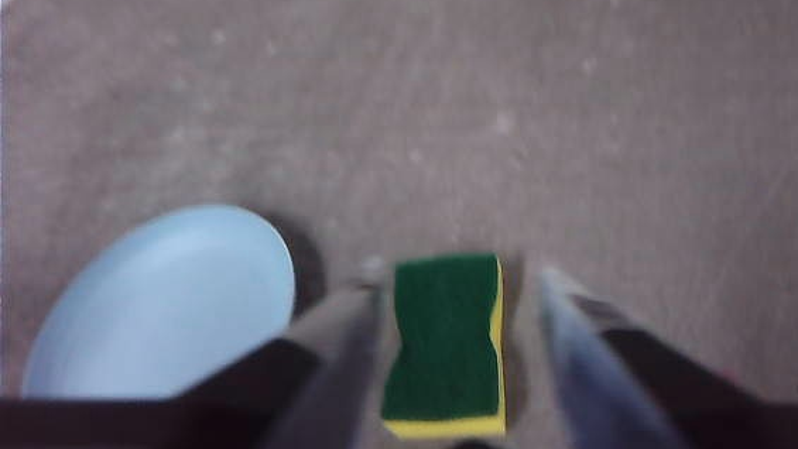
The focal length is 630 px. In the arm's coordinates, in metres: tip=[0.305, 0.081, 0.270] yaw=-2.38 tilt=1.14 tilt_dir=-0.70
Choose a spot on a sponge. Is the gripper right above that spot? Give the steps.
Sponge: pixel (444, 391)
Where the gripper would land: below the image
Gap right in the image: about -0.061 m
Gap up in the image: about 0.077 m
Image right, in the arm's axes = (cos(yaw), sin(yaw)) = (cos(-2.38), sin(-2.38)) = (-0.724, -0.690)
Image up, in the arm's axes = (-sin(yaw), cos(yaw)) = (0.690, -0.724)
Move = gap right * image right + gap up * image up = -0.061 * (-0.724, -0.690) + 0.077 * (0.690, -0.724) = (0.097, -0.014) m
Target = tip + move = (0.305, 0.081) + (0.097, -0.014) = (0.402, 0.067) m
Distance to move = sqrt(0.097^2 + (-0.014)^2) = 0.098 m
Lined up (within 0.02 m)? 0.098 >= 0.02, so no
